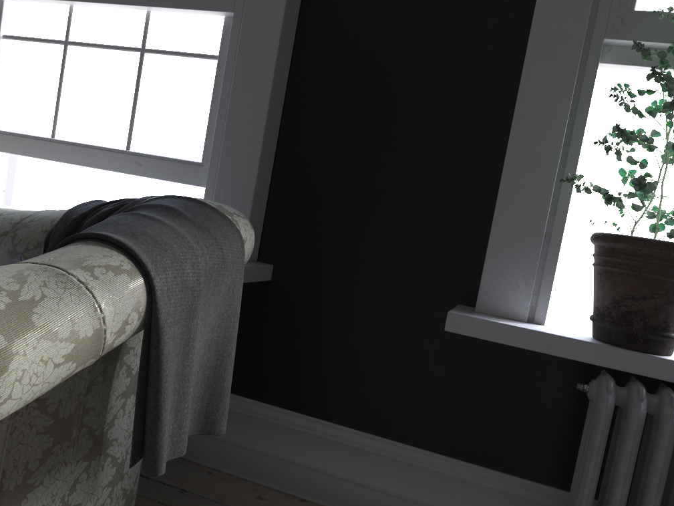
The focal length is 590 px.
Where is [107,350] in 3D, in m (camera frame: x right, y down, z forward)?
(-0.41, 0.17, 1.05)

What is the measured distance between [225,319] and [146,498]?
3.79ft

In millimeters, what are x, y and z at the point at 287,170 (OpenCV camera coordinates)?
(-206, -342, 2478)

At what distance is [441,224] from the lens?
7.47 feet

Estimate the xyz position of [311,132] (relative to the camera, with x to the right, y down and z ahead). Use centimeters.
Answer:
(-10, -49, 244)

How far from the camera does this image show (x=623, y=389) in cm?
182

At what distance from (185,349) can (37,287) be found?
0.35m

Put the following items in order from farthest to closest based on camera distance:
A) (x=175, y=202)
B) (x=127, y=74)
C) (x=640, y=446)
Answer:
(x=127, y=74) > (x=640, y=446) > (x=175, y=202)

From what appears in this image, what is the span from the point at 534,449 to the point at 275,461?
1.04 m

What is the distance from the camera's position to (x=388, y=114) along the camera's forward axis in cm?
234

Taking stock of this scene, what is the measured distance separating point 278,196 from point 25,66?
4.81ft

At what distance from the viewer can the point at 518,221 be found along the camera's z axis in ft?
6.74

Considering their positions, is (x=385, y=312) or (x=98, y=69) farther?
(x=98, y=69)

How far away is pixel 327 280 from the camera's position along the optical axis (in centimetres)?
242

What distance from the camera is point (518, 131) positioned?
6.75 feet

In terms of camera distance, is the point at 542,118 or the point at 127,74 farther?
the point at 127,74

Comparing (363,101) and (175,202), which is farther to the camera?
(363,101)

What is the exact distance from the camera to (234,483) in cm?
243

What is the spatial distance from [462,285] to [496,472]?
0.71m

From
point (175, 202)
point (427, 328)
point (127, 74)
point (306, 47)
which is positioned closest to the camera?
point (175, 202)

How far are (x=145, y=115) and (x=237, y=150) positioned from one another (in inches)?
22.2

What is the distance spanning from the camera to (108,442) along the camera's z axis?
4.70 ft

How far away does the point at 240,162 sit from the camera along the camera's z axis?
7.84 ft
